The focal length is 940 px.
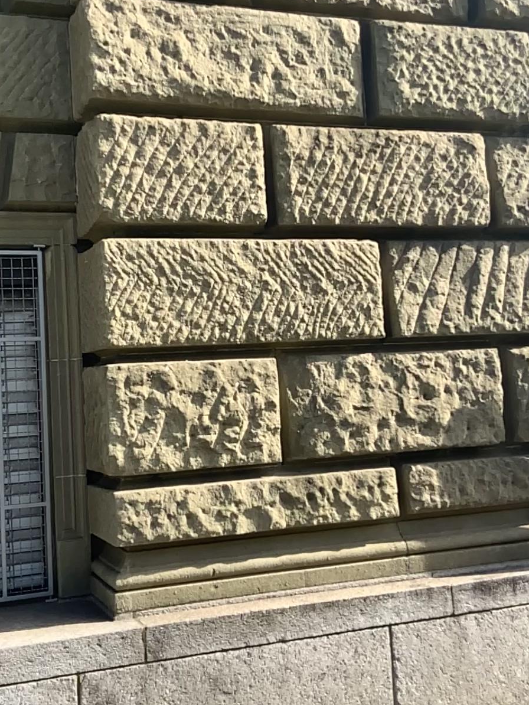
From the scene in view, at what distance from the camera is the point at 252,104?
404 cm

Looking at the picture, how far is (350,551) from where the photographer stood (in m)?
4.06

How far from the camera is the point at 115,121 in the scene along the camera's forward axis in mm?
3769

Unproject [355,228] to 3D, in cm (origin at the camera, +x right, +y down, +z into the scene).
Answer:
(40, -55, 417)

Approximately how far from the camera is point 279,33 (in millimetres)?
4139

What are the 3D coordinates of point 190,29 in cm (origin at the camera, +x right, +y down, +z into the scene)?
(-31, -138, 398)

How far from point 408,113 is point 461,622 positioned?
7.47 feet

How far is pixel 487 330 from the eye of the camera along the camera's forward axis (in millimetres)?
4418

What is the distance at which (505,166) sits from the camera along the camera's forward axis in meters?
4.52

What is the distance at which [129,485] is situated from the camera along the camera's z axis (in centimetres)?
373

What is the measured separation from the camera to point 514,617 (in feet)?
13.8

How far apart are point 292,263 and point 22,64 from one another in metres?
1.46

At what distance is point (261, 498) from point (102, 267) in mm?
1146

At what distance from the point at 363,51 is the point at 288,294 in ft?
3.96

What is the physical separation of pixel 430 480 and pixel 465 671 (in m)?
0.81

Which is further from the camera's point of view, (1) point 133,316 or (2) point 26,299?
(2) point 26,299

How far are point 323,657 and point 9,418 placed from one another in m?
1.69

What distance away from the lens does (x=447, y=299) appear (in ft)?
14.3

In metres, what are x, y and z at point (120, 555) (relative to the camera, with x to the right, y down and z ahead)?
(-0.58, 0.81, 3.76)
